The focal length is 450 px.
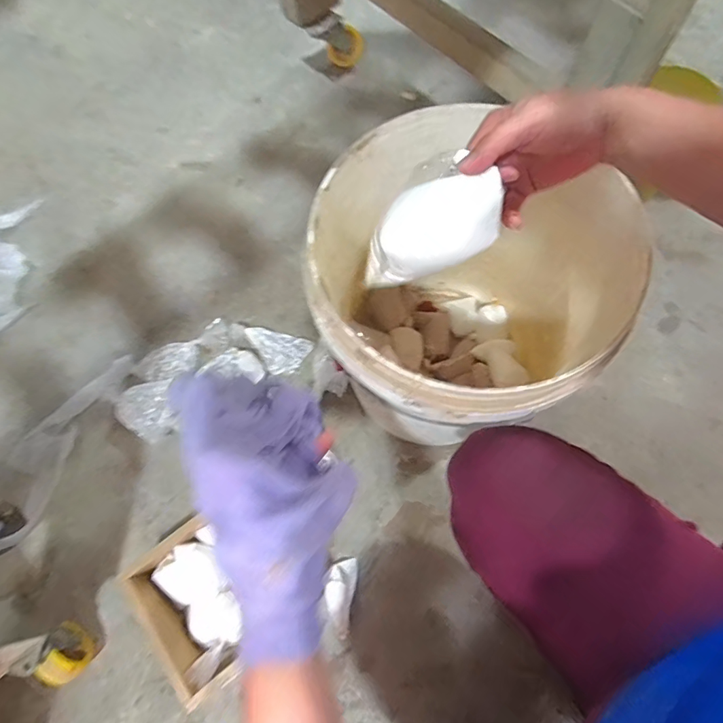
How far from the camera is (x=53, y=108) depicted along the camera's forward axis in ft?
3.173

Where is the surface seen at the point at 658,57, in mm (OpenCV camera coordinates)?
(360, -369, 549)

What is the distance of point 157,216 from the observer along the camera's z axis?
0.870 meters

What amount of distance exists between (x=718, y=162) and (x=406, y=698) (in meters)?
0.659

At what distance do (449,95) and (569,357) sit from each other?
725 mm

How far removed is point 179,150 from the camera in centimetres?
92.0

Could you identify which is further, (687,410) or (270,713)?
(687,410)

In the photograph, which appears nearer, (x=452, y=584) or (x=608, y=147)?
(x=608, y=147)

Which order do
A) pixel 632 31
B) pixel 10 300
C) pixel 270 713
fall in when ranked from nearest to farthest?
pixel 270 713 < pixel 632 31 < pixel 10 300

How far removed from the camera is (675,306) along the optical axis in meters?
0.763

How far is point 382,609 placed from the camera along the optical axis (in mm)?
626

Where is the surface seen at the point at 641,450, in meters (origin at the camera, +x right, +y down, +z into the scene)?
(0.421, 0.134, 0.681)

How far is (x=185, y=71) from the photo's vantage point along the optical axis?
3.229 feet

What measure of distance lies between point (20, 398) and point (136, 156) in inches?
20.37

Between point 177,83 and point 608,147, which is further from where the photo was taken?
point 177,83

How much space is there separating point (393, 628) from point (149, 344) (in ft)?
1.941

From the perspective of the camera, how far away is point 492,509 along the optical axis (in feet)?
1.326

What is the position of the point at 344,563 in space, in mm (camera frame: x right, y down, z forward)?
(-25, 289, 646)

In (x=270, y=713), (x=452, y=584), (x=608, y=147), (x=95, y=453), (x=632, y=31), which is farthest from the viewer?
(x=95, y=453)

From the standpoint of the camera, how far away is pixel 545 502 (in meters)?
0.396

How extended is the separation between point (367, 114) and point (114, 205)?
0.531 metres

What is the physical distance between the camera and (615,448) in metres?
0.684

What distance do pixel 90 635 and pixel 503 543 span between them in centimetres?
58.4
